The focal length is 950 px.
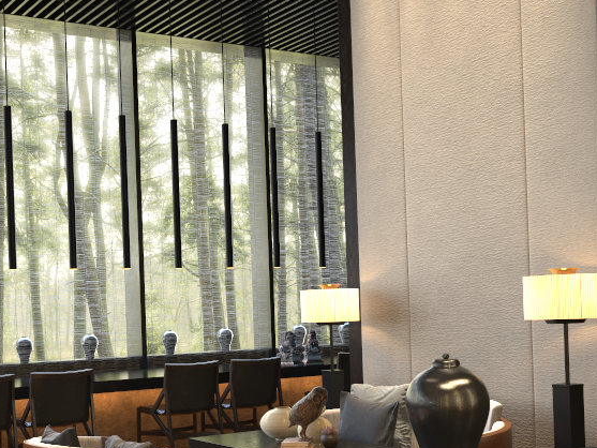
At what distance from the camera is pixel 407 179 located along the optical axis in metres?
6.01

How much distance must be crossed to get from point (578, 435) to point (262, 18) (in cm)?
568

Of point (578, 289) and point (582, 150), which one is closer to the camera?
point (578, 289)

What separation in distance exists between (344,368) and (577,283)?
12.0ft

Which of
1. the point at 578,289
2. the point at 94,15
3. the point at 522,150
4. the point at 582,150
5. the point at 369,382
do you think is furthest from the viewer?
the point at 94,15

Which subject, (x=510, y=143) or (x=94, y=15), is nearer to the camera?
(x=510, y=143)

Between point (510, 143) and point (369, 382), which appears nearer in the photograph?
point (510, 143)

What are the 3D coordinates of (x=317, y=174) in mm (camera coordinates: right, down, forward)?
(174, -456, 8932)

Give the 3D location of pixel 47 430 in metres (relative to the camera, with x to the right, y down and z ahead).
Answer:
(-1.25, 1.03, 4.60)

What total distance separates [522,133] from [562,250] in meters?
0.69

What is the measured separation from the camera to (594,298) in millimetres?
4503

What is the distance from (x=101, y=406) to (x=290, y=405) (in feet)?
6.07

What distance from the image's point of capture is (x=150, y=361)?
29.9 feet

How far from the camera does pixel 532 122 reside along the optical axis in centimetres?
522

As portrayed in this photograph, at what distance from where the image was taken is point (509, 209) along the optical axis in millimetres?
5322

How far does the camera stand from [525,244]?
5.22 meters

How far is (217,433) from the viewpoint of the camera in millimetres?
7109

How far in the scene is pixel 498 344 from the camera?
5.35 m

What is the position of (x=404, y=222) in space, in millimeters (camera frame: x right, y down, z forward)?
(658, -5, 6019)

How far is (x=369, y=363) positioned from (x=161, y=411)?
1.78 meters

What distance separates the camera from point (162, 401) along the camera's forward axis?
774 cm

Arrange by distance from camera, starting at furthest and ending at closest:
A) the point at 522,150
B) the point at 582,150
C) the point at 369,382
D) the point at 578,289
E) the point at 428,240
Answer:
the point at 369,382 → the point at 428,240 → the point at 522,150 → the point at 582,150 → the point at 578,289

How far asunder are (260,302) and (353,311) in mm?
4048
